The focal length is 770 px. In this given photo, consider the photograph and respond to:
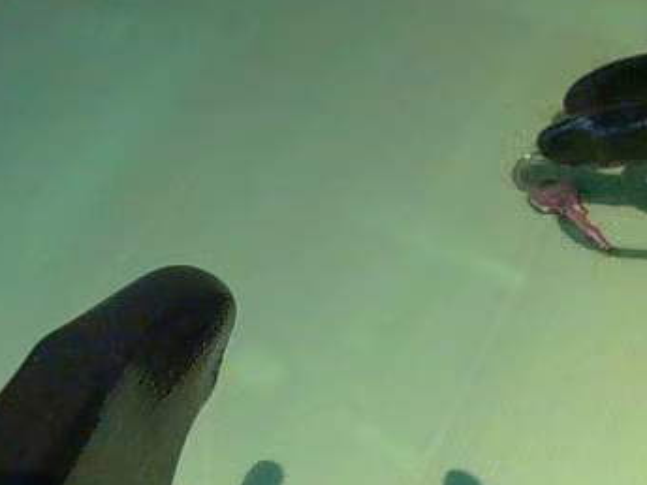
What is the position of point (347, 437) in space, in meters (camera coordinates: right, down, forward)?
(0.010, 0.081, 0.315)

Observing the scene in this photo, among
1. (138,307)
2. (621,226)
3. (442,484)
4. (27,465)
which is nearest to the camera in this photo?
(27,465)

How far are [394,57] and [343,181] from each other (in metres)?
0.098

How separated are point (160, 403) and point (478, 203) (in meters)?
0.310

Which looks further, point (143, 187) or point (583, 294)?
point (143, 187)

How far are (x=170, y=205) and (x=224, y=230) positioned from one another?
0.122 feet

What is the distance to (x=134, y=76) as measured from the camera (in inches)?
18.70

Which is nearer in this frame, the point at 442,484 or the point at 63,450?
the point at 63,450

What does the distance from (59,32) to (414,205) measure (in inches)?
11.04

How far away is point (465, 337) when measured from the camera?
0.334 metres

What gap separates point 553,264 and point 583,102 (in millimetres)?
76

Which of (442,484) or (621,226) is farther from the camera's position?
(621,226)

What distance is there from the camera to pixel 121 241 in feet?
1.308

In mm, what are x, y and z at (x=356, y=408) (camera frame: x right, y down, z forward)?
(14, 71, 322)

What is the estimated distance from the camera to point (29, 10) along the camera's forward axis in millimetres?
532

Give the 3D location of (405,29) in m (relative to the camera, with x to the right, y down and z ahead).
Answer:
(0.050, -0.130, 0.463)

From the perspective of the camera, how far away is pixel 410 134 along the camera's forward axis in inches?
16.20

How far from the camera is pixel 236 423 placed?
1.072 ft

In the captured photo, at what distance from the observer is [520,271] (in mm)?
349

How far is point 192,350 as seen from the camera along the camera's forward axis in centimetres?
9.1

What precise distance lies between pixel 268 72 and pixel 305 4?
65 millimetres

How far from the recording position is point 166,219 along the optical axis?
0.403m

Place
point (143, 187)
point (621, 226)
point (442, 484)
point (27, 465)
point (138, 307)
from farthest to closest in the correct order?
point (143, 187)
point (621, 226)
point (442, 484)
point (138, 307)
point (27, 465)
